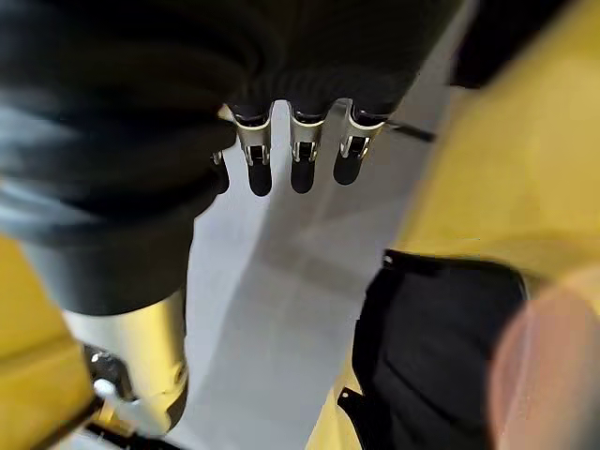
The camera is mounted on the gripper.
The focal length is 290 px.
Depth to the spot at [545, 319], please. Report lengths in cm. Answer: 20.5
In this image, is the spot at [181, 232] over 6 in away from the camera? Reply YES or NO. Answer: NO
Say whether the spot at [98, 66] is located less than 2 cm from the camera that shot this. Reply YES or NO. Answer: NO
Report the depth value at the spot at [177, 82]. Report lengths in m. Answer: 0.050
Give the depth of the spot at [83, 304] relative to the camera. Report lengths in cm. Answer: 6.0
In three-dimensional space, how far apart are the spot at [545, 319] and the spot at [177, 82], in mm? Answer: 264
